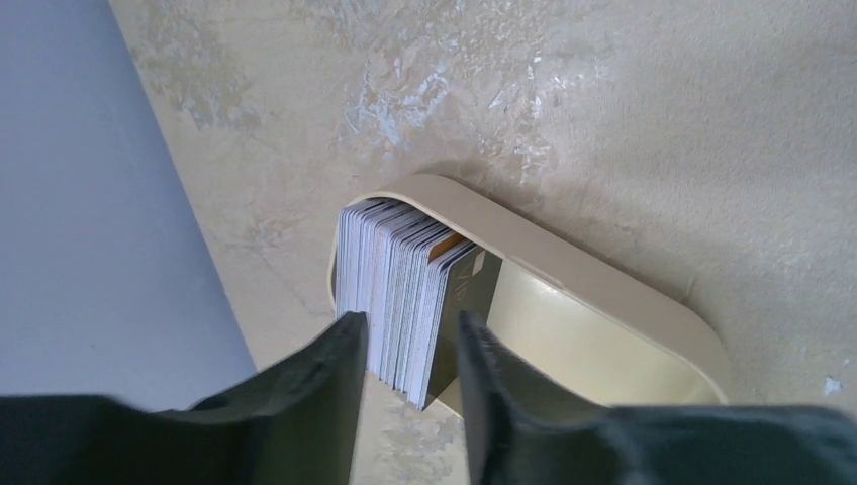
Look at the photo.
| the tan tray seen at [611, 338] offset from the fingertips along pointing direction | 3 centimetres |
